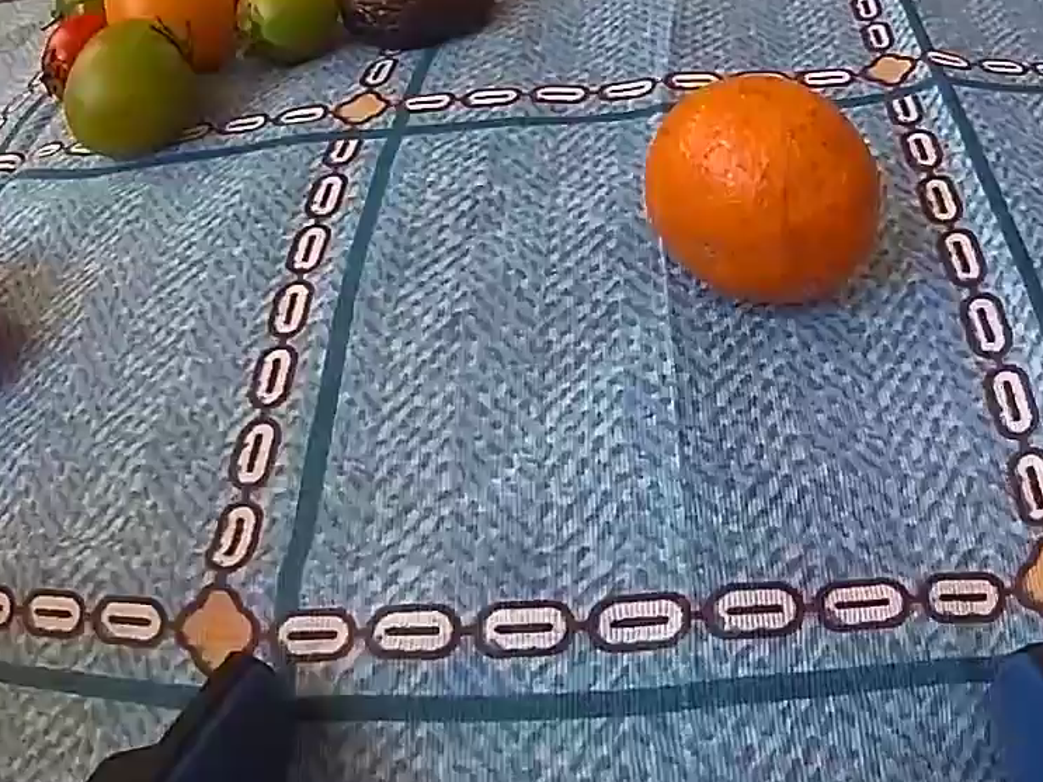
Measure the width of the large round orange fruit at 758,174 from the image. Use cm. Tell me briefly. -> The width of the large round orange fruit at 758,174 is 3.7 cm.
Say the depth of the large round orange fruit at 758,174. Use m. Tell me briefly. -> The camera sees the large round orange fruit at 758,174 at a depth of 0.125 m.
